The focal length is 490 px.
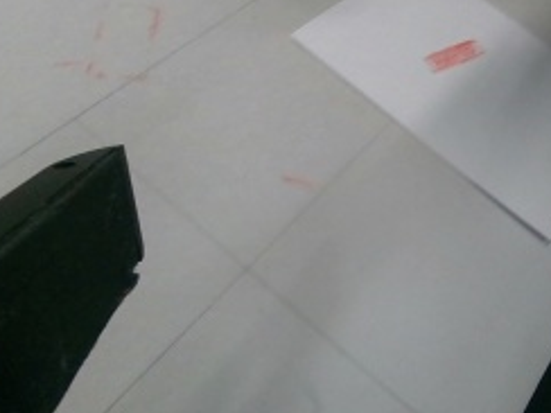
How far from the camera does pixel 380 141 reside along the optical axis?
8.29 inches

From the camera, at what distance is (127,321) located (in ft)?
0.554

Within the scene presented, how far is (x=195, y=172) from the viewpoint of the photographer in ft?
0.646

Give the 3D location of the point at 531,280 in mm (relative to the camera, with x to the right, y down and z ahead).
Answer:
(103, 30, 185)

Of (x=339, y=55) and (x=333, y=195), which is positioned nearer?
(x=333, y=195)

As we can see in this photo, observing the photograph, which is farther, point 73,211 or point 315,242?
point 315,242

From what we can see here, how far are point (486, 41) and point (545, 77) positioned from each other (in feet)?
0.116

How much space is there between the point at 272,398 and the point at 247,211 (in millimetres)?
69

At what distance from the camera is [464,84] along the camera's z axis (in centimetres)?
22.9

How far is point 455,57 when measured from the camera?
0.777ft

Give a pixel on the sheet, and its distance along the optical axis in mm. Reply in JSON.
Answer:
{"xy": [488, 113], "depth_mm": 222}

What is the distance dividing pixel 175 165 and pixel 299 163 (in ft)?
0.160

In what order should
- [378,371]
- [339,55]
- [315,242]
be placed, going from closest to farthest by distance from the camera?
[378,371] < [315,242] < [339,55]

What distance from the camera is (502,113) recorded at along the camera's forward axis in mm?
223

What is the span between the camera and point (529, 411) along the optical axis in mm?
184

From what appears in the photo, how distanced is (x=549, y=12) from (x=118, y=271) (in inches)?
10.97

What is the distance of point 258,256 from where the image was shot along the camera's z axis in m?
0.183

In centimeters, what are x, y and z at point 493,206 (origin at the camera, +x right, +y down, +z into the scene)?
(9.3, 0.0, 20.0)
